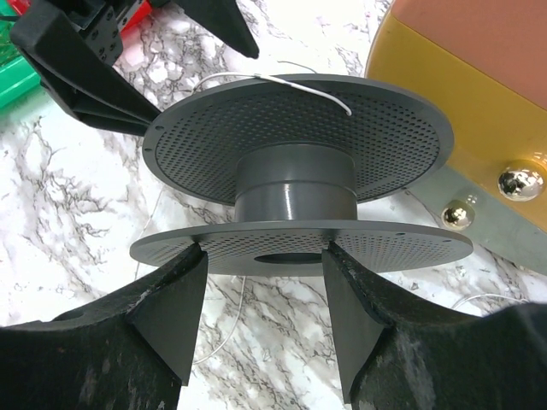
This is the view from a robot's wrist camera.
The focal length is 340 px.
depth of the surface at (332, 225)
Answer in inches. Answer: 5.2 in
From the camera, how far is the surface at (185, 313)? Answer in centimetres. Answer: 11.9 cm
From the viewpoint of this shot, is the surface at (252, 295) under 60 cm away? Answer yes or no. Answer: yes
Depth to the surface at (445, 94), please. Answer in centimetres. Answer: 18.4 cm
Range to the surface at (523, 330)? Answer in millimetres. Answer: 33 mm
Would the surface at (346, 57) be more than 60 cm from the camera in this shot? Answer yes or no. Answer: no
